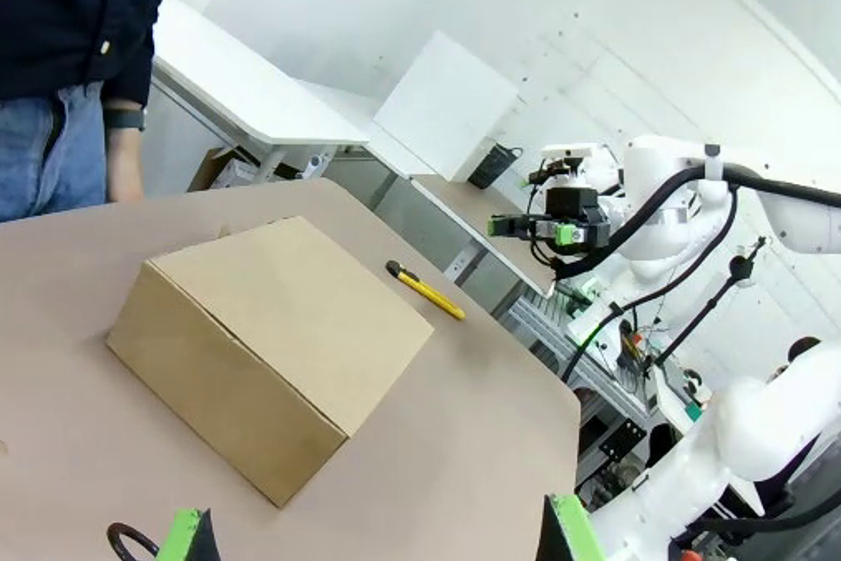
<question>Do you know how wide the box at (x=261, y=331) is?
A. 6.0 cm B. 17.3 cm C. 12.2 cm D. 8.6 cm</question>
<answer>B</answer>
